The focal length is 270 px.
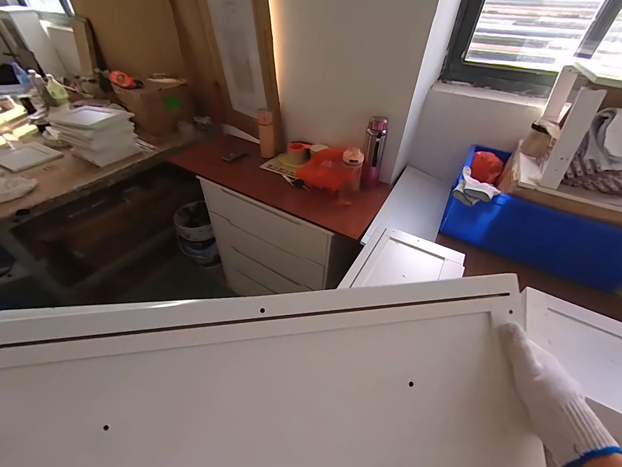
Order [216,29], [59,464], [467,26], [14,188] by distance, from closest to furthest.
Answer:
[59,464]
[467,26]
[14,188]
[216,29]

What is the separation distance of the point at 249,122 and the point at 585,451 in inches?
72.77

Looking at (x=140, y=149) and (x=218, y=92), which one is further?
(x=218, y=92)

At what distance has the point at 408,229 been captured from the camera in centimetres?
100.5

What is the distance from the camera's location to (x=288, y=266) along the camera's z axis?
1.277m

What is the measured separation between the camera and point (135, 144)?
1.441 metres

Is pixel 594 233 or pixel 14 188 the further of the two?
pixel 14 188

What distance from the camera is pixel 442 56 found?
1.043 meters

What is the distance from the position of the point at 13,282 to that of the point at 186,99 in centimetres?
140.1

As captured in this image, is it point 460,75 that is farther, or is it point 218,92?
point 218,92

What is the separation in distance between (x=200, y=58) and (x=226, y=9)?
0.423 metres

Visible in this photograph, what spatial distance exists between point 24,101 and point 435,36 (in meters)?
2.423

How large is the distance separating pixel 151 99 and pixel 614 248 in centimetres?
213.2

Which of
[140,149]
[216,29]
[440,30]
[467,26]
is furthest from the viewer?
[140,149]

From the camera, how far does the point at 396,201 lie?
3.558 ft

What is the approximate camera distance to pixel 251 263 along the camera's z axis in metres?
1.515

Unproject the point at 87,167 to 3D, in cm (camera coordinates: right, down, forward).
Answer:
(-107.1, -31.5, 129.6)

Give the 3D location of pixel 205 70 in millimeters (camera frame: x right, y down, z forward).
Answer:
(-614, -951, 1578)

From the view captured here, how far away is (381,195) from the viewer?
3.618ft

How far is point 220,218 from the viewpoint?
4.627 ft

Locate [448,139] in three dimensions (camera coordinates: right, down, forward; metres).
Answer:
(0.603, -0.411, 1.186)

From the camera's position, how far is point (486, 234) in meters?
0.950

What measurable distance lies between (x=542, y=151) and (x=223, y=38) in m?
1.440
